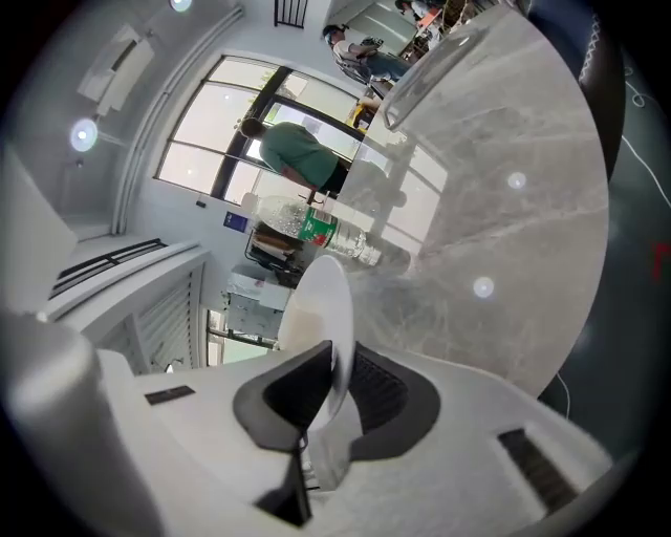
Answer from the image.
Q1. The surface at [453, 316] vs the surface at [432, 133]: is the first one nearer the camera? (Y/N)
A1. Y.

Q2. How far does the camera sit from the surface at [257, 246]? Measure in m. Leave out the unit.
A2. 2.656

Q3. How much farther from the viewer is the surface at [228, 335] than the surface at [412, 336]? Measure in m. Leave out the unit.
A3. 3.407

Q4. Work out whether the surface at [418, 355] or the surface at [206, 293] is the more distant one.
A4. surface at [206, 293]

